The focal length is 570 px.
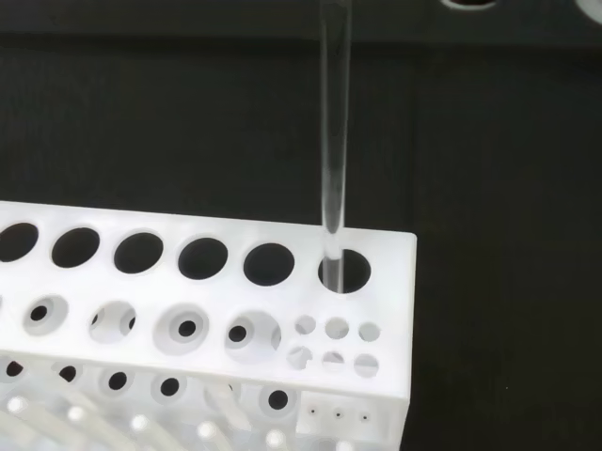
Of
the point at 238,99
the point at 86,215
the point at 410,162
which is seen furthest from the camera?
the point at 238,99

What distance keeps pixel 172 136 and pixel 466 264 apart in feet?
0.715

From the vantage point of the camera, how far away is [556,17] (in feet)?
1.463

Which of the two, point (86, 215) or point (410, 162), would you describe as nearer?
point (86, 215)

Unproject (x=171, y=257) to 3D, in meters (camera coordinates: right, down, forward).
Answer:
(-0.056, 0.014, 0.246)

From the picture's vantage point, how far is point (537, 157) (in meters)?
0.373

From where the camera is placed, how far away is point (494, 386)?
294mm

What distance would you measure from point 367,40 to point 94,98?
0.695 ft

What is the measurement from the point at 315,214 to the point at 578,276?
15.5 centimetres

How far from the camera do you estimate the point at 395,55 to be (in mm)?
436

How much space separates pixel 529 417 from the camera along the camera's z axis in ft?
0.931

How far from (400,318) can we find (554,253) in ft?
0.515

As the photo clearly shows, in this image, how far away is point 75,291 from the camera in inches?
9.48

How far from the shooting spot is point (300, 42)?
1.484ft

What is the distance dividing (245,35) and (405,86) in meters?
0.139

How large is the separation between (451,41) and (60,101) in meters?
0.298

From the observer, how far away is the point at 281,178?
379mm

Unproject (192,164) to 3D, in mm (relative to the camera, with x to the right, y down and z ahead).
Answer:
(-76, -42, 391)

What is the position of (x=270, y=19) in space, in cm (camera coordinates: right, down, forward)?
(-2.7, -16.9, 47.1)

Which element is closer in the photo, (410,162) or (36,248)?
(36,248)

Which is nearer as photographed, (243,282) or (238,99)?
(243,282)

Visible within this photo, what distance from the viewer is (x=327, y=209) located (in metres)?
0.362

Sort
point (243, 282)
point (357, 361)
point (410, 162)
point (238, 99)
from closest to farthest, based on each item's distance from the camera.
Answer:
point (357, 361), point (243, 282), point (410, 162), point (238, 99)
